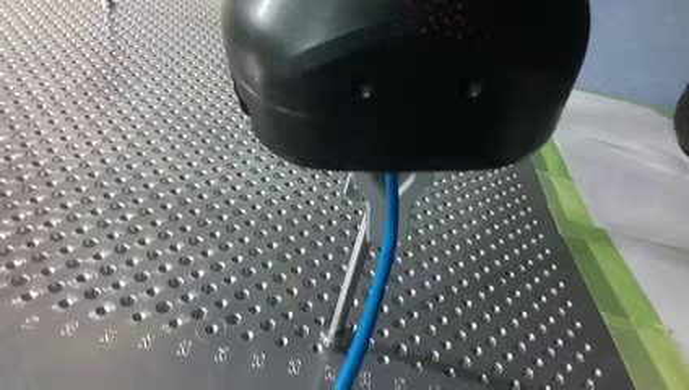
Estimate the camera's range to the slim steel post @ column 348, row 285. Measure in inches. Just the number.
10.4
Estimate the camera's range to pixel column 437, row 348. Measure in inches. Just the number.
12.0
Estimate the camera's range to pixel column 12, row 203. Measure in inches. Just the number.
12.8
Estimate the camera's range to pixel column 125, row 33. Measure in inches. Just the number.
23.3
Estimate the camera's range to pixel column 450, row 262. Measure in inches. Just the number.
14.7
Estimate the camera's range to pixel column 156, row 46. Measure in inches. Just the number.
22.9
